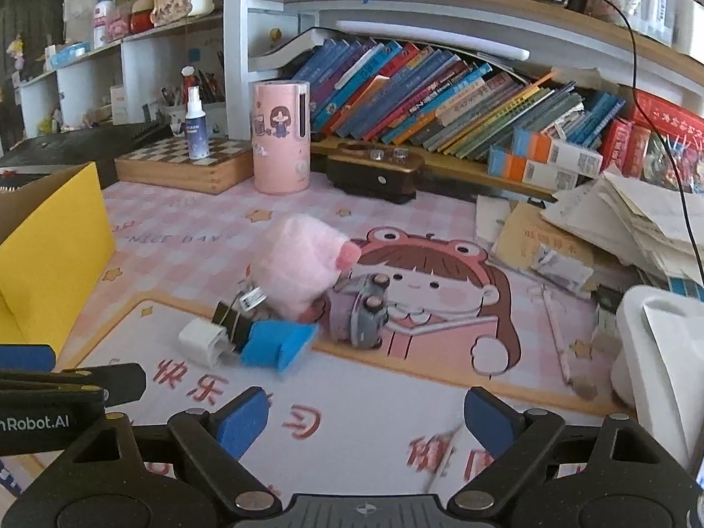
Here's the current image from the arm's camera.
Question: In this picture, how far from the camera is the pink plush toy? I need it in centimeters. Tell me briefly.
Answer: 27.0 cm or so.

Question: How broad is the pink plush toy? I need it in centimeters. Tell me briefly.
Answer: The pink plush toy: about 7.1 cm.

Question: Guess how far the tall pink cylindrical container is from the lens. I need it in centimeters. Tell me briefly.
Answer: Approximately 45.0 cm.

